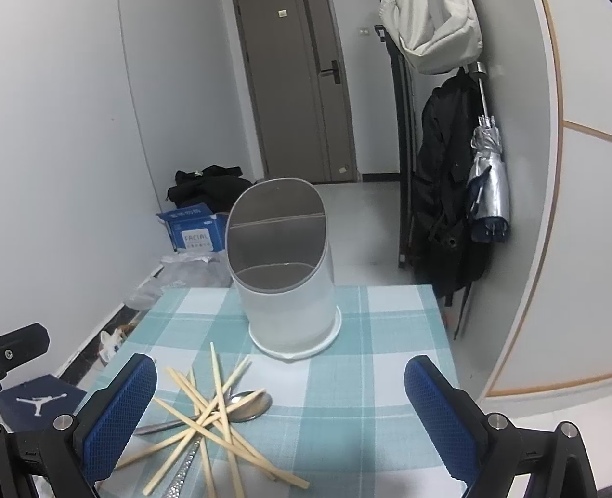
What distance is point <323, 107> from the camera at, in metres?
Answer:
2.357 m
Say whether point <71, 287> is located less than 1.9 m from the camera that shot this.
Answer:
yes
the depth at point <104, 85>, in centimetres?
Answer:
93.7 cm
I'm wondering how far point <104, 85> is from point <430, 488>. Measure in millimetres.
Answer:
1555 mm
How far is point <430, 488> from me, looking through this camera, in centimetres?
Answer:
17.2 cm
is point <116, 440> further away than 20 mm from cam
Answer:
yes
